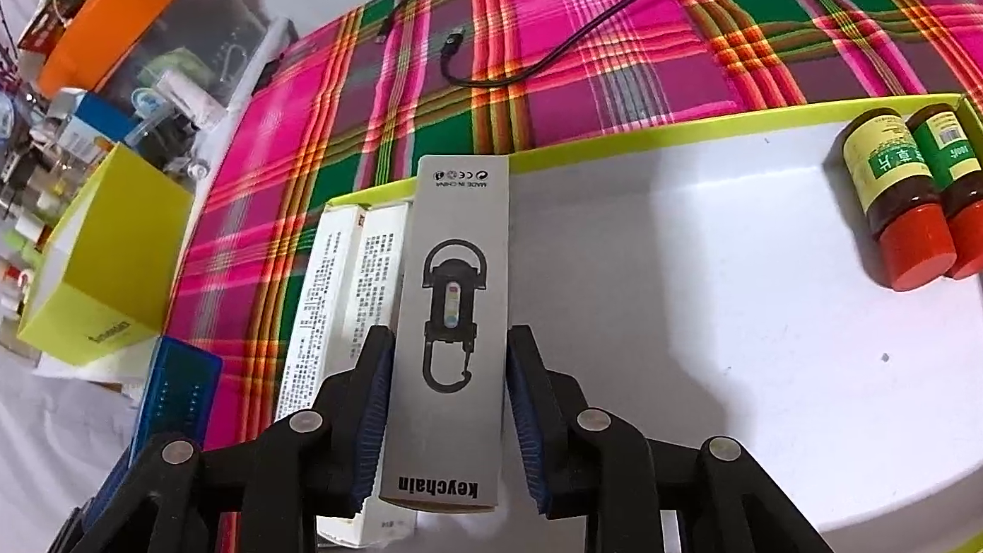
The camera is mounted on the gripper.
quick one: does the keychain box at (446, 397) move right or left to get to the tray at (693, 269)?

right

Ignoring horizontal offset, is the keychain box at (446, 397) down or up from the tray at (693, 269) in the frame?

down

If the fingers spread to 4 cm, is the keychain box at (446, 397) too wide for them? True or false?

false

